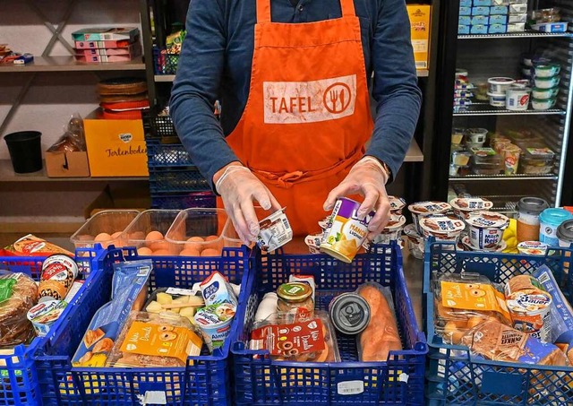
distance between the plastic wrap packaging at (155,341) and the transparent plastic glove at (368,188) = 0.6 m.
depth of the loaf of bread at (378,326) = 2.1 m.
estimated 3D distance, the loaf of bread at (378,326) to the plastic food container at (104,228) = 1.1 m.
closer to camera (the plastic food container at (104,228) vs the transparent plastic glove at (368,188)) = The transparent plastic glove.
